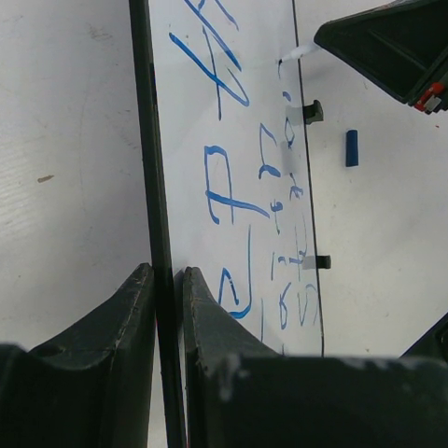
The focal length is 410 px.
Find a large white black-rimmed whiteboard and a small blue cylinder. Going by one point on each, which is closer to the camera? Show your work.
Large white black-rimmed whiteboard: pixel (228, 93), depth ≈ 20.4 cm
Small blue cylinder: pixel (352, 139), depth ≈ 44.9 cm
Depths: 20.4 < 44.9
Closer to the camera: large white black-rimmed whiteboard
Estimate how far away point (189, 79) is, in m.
0.162
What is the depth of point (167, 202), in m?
0.139
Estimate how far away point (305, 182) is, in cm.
39.0
